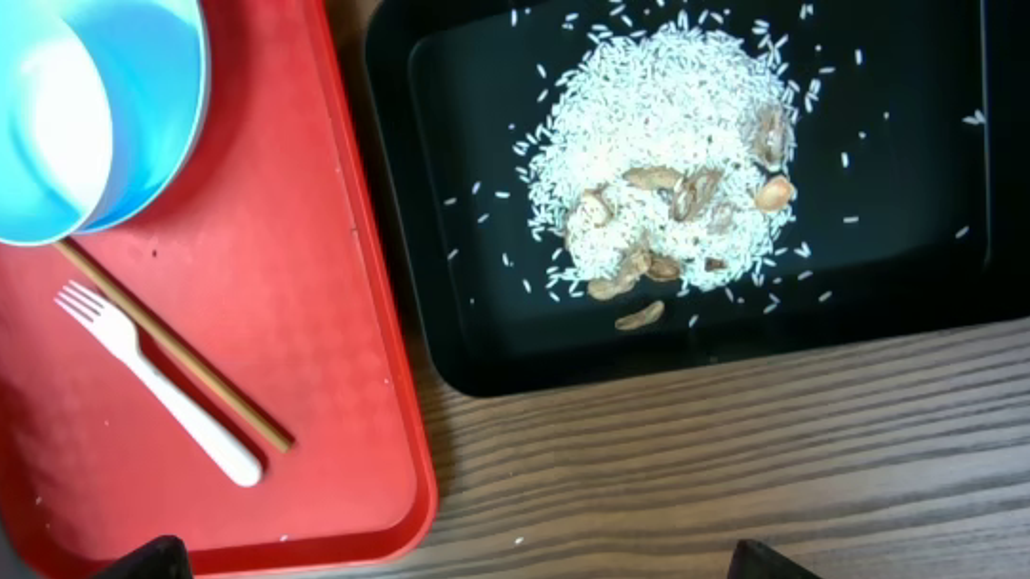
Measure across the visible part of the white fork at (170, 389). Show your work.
Actual size: about 16.4 cm
Edges: (67, 285), (260, 480)
Apparent size = sqrt((260 - 67)^2 + (480 - 285)^2) = 274 px
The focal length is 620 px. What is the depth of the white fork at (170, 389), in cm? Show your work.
Distance from the camera = focal length * actual size / apparent size = 620 * 16.4 / 274 = 37.1 cm
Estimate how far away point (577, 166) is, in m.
0.298
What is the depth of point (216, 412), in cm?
37.0
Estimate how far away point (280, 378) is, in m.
0.356
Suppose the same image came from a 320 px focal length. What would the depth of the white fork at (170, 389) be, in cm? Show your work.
Distance from the camera = focal length * actual size / apparent size = 320 * 16.4 / 274 = 19.2 cm
